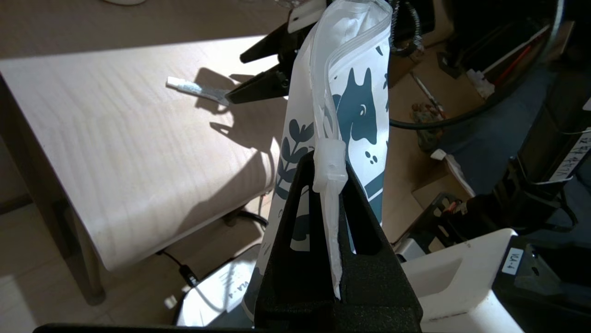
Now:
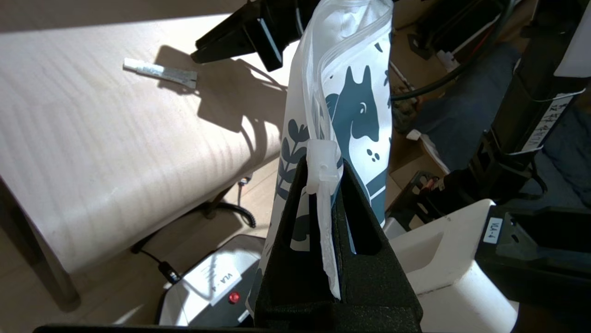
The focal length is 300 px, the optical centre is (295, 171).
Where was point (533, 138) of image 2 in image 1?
[562, 168]
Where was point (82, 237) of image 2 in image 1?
[122, 239]
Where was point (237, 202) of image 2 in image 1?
[258, 212]
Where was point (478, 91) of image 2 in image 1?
[508, 114]
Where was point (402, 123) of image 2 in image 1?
[428, 141]
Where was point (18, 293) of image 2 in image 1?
[51, 284]
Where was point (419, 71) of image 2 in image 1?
[448, 90]
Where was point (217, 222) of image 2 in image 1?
[237, 229]
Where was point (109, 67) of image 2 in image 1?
[154, 84]
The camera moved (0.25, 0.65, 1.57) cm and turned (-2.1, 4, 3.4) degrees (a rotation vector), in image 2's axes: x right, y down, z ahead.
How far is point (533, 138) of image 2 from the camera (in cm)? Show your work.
Match in image 1: (562, 168)
Lens distortion: small
With the camera's turn undone = (562, 168) rotated by (2.1, -4, -3.4) degrees = (526, 143)
Disparity in x = 526 - 533 = -7 px, too small to triangulate
Depth: about 40.4 cm
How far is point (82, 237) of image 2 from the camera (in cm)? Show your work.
Match in image 1: (122, 239)
Lens distortion: small
With the camera's turn undone = (122, 239) rotated by (2.1, -4, -3.4) degrees = (99, 241)
Disparity in x = 99 - 82 = 17 px
Pixels from centre = 99 - 295 = -196 px
Depth = (focal length * move right - pixels from centre * move ahead) / disparity = (300 * 0.25 - (-196) * 1.57) / 17 = (75 - (-307.72)) / 17 = 382.72 / 17 = 22.5 cm
